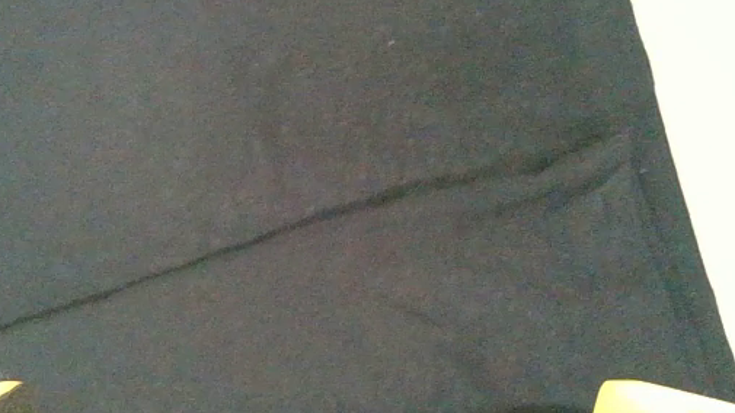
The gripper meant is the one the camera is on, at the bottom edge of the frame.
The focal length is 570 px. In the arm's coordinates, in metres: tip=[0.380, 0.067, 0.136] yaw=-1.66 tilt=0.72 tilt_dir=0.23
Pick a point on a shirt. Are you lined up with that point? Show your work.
Shirt: at (284, 226)
Where the gripper would land, going straight down: (405, 364)
Error right in the picture ≈ -0.046 m
Error up in the picture ≈ 0.054 m
Picture right, in the arm's axes = (cos(yaw), sin(yaw)) = (cos(-1.66), sin(-1.66)) = (-0.089, -0.996)
Picture up, in the arm's axes = (-sin(yaw), cos(yaw)) = (0.996, -0.089)
Move = error right × picture right + error up × picture up = -0.046 × (-0.089, -0.996) + 0.054 × (0.996, -0.089) = (0.058, 0.041) m
Target = tip + move = (0.380, 0.067) + (0.058, 0.041) = (0.438, 0.108) m
Length of the move = √(0.058² + 0.041²) = 0.071 m
Lined up (within 0.02 m)? 0.071 ≥ 0.02, so no
